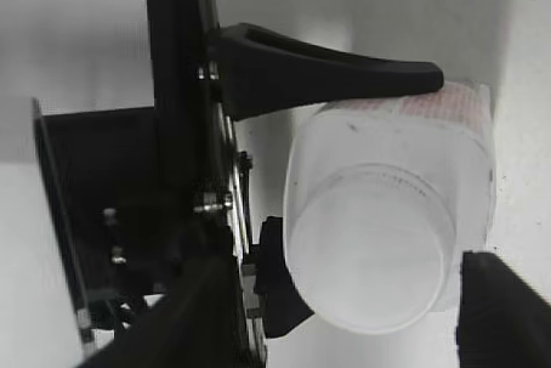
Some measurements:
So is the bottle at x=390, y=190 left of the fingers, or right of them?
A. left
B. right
B.
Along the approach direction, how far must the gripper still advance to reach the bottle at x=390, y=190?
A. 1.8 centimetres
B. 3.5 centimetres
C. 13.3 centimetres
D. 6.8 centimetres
A.
